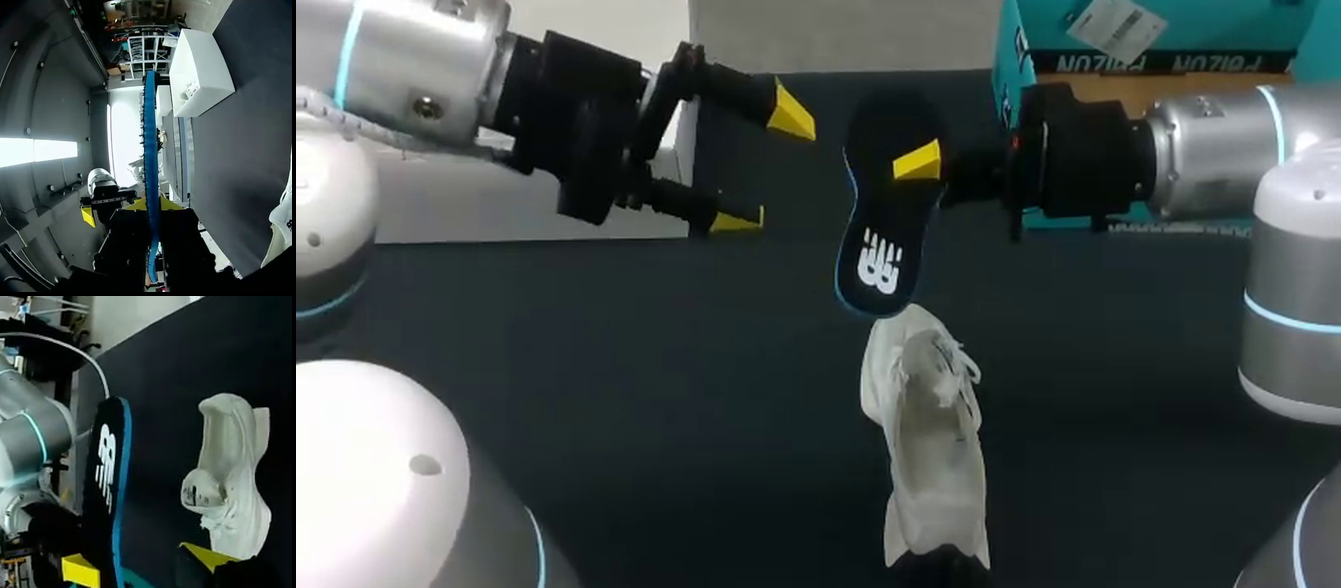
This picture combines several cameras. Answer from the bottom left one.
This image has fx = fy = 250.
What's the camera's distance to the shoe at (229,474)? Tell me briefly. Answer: About 13.0 inches.
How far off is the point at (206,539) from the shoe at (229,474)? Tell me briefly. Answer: Roughly 8.1 inches.
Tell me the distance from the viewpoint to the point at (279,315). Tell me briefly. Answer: Close to 14.0 inches.
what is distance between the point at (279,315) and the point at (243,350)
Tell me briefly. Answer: Best guess: 4.0 inches.
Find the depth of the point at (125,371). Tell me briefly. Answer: The point at (125,371) sits about 29.0 inches away.
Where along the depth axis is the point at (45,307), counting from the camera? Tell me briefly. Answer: 112.1 inches, roughly.
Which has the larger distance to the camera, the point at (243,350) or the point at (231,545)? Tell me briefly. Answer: The point at (243,350) is more distant.
